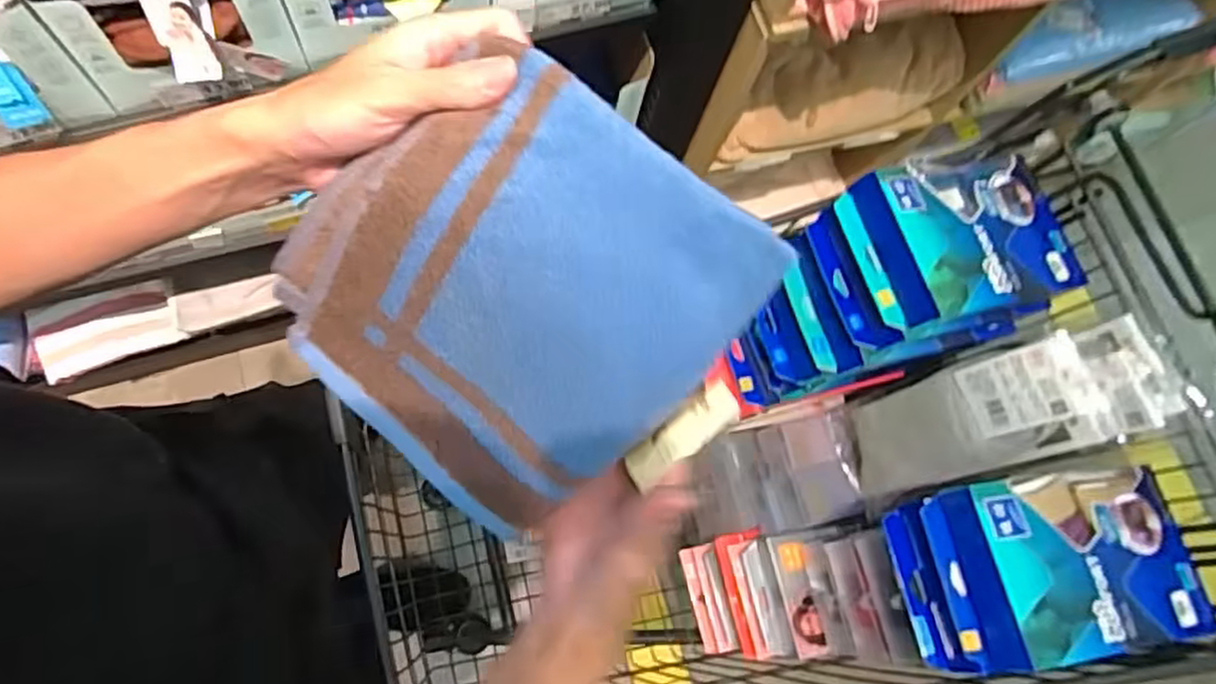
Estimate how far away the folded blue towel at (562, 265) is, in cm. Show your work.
Opposite edges: (655, 143), (378, 433)
Real size ≈ 17.7 cm
Size in the image = √((655 − 378)² + (433 − 143)²) = 401 px
Focal length ≈ 720 px
Depth = focal length × real size ÷ size in the image = 720 × 17.7 ÷ 401 = 31.8 cm
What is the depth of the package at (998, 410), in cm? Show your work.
Opposite edges: (854, 450), (1170, 366)
Real size ≈ 30.2 cm
Size in the image = √((1170 − 854)² + (450 − 366)²) = 327 px
Depth = focal length × real size ÷ size in the image = 720 × 30.2 ÷ 327 = 66.5 cm
